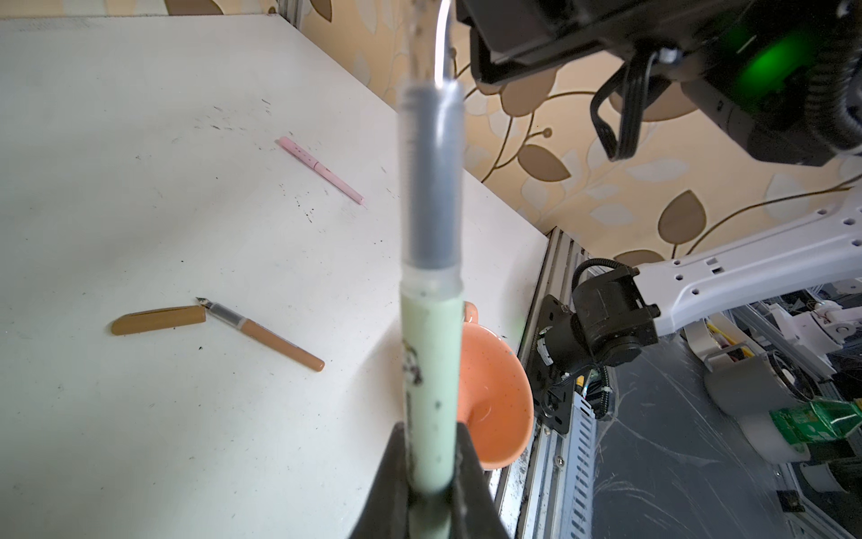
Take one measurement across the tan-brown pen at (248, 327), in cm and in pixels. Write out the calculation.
Actual span ≈ 12.6 cm
Edges: (196, 298), (322, 368)
Span in the image = sqrt((322 - 196)^2 + (368 - 298)^2) = 144 px
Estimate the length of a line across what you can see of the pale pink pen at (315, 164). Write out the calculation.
Actual span ≈ 14.1 cm
Edges: (280, 138), (363, 201)
Span in the image = sqrt((363 - 280)^2 + (201 - 138)^2) = 104 px
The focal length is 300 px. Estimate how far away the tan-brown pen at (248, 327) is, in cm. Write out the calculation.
Distance from the camera = focal length * actual span / span in the image = 300 * 12.6 / 144 = 26.2 cm
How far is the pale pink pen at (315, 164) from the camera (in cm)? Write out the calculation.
Distance from the camera = focal length * actual span / span in the image = 300 * 14.1 / 104 = 40.7 cm
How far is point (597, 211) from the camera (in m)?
0.615
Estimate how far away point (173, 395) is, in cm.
23.2
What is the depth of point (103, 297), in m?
0.245
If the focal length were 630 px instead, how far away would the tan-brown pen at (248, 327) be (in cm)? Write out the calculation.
Distance from the camera = focal length * actual span / span in the image = 630 * 12.6 / 144 = 55.1 cm
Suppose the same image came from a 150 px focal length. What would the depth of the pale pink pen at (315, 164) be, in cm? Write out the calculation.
Distance from the camera = focal length * actual span / span in the image = 150 * 14.1 / 104 = 20.3 cm
